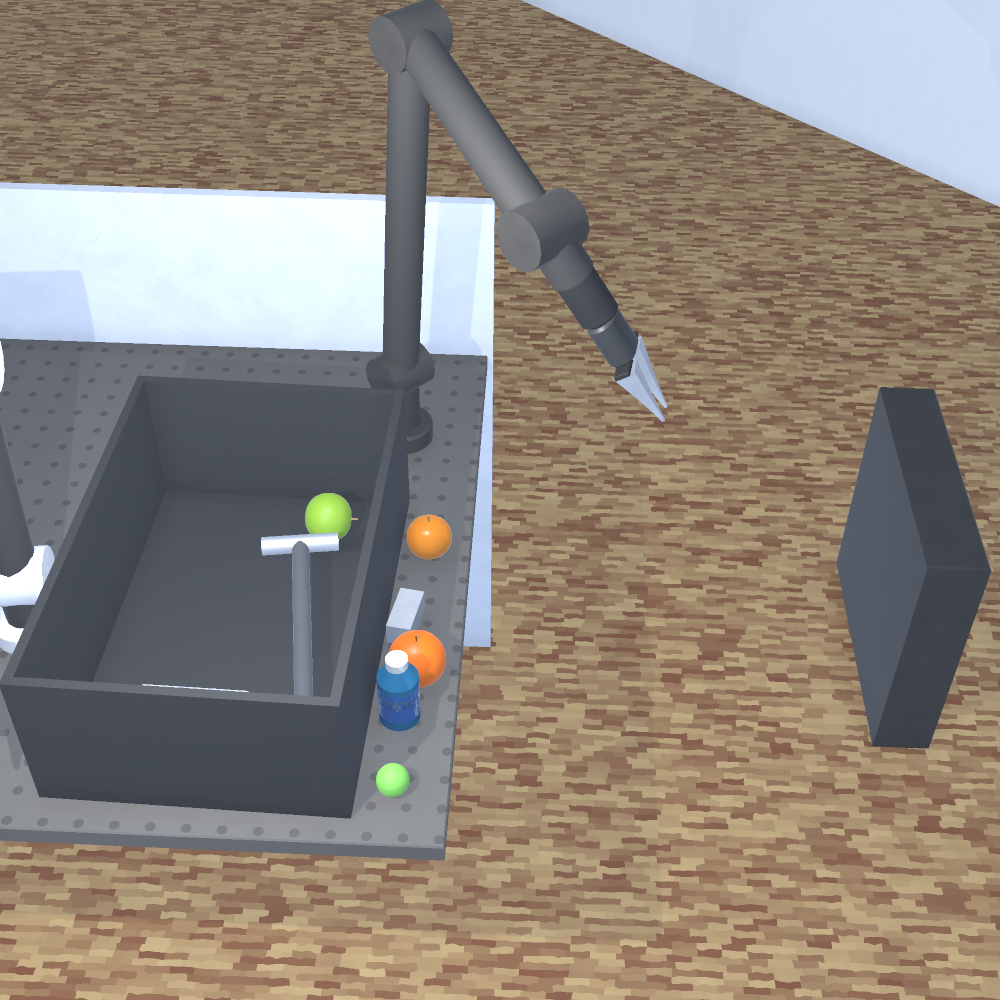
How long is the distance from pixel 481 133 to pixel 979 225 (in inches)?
122.11

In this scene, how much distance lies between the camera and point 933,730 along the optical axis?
2.744 metres

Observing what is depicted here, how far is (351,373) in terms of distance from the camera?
241.5 centimetres

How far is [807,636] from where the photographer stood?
301.4cm

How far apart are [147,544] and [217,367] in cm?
45.7

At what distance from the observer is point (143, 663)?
6.256 ft

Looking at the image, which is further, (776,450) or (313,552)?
(776,450)

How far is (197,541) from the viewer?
2090 millimetres

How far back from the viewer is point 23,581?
6.059 ft

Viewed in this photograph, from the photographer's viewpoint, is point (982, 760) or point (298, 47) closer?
point (982, 760)

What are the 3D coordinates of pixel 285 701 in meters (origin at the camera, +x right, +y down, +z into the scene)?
(-0.248, 0.233, 1.581)

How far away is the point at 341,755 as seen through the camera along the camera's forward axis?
1.638m

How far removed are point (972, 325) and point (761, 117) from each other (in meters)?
1.345

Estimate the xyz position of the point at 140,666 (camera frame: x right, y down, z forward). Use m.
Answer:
(-0.500, 0.231, 1.903)

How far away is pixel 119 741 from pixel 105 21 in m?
4.482

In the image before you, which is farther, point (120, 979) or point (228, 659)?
point (120, 979)

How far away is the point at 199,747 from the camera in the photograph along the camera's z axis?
64.89 inches
